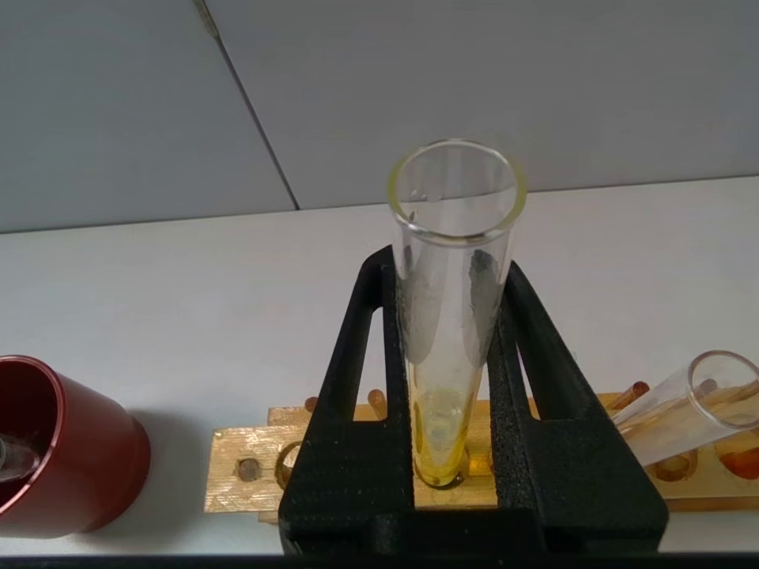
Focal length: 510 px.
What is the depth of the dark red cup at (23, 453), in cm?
24.2
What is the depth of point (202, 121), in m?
0.313
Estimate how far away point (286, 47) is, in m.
0.265
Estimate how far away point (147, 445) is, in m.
0.305
